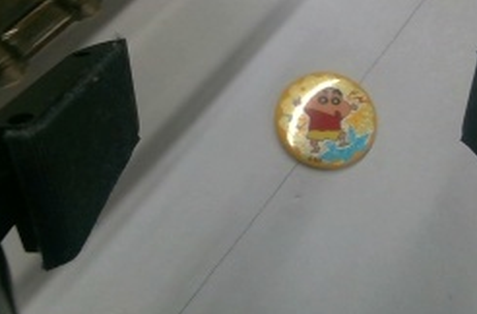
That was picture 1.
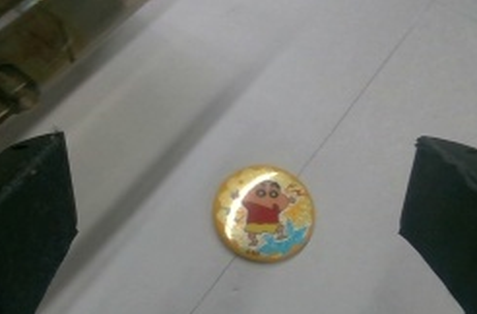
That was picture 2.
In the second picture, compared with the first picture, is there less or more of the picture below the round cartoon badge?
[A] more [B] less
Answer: [B]
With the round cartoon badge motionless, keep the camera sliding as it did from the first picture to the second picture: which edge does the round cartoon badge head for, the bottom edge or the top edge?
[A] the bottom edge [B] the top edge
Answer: [A]
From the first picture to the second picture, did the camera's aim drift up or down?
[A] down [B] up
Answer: [B]
